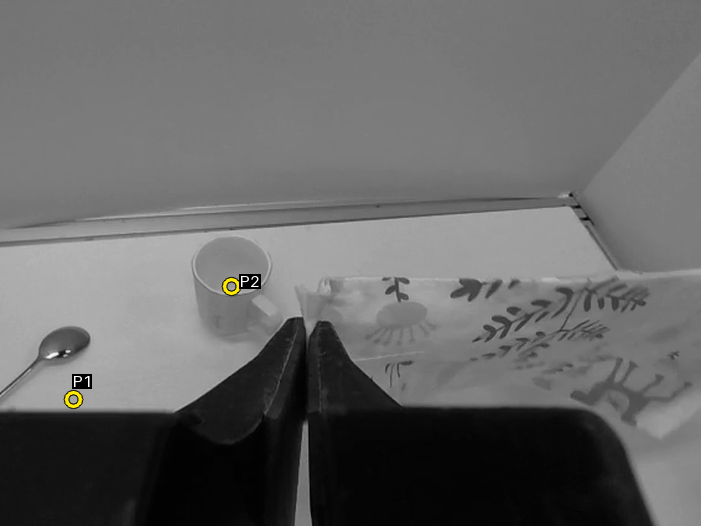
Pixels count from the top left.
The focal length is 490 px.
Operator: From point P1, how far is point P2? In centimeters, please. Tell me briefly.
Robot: Roughly 20.6cm in a straight line.
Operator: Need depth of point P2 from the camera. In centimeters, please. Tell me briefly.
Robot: 53.9cm from the camera.
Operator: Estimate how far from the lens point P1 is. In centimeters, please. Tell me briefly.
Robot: It's about 49.5cm away.
